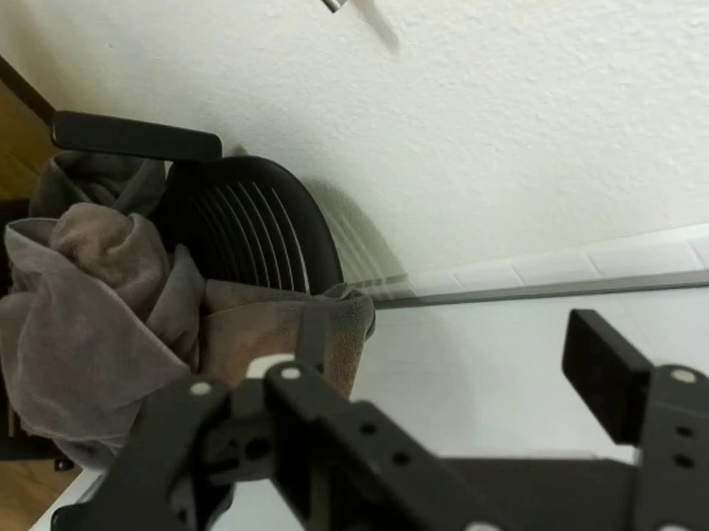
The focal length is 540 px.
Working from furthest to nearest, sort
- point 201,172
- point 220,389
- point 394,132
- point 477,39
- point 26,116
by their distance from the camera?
point 26,116
point 201,172
point 394,132
point 477,39
point 220,389

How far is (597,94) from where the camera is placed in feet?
1.73

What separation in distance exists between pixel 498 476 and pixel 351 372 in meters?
0.66

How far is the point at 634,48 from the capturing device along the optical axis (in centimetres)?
47.5

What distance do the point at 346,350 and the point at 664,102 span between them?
1.500ft

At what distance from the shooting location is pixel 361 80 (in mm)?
689

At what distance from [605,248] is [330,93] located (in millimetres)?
411

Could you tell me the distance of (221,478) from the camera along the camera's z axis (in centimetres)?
11.4

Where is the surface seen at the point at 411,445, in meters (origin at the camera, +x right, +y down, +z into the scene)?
(0.009, 0.030, 0.089)

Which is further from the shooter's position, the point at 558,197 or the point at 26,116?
the point at 26,116

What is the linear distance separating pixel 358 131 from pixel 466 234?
21.8 cm

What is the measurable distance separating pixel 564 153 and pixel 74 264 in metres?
0.75

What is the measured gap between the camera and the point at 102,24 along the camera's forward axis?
955 mm

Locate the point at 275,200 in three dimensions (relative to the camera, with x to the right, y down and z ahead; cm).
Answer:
(-11.8, -9.6, 80.2)

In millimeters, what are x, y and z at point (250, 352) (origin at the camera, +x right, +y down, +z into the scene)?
(-153, 129, 795)

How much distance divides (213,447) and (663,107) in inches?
20.99

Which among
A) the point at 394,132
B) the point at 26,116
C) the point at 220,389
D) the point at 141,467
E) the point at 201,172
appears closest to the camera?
the point at 141,467

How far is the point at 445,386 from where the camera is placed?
0.89 m

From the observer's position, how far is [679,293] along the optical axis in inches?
25.70

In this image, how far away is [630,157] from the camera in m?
0.56

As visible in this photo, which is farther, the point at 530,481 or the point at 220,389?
the point at 220,389

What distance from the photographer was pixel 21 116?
4.503 feet
